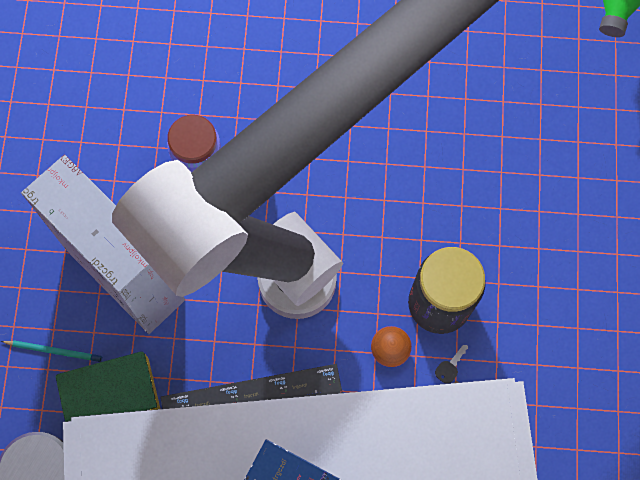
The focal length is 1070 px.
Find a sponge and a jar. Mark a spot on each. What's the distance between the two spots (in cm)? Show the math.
Sponge: pixel (108, 387), depth ≈ 121.9 cm
Jar: pixel (446, 290), depth ≈ 116.5 cm
Gap in the image plane ≈ 39.6 cm
Depth gap = 121.9 - 116.5 = 5.4 cm
Straight-line distance = sqrt(gap in the image plane^2 + depth gap^2) = sqrt(39.6^2 + 5.4^2) = 40.0 cm
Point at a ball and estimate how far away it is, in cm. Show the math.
Pixel: (391, 346)
Edges: (377, 360), (405, 332)
Size in the image = sqrt((405 - 377)^2 + (360 - 332)^2) = 40 px
Actual size ≈ 4.8 cm
Depth = focal length * actual size / size in the image = 1070 * 4.8 / 40 = 128.4 cm
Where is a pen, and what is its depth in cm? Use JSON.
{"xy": [54, 350], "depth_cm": 126.1}
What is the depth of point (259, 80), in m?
1.371
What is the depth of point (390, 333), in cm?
123.4
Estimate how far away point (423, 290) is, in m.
1.169
